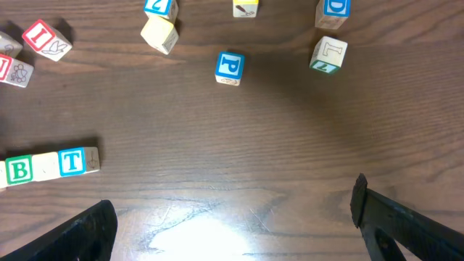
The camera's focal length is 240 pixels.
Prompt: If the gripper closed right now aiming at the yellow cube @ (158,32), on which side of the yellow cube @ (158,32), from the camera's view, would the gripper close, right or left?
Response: Right.

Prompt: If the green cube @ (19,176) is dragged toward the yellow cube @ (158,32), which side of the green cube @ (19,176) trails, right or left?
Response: Left.

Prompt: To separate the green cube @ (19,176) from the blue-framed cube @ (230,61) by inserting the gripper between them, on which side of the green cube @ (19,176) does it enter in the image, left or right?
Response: Right.

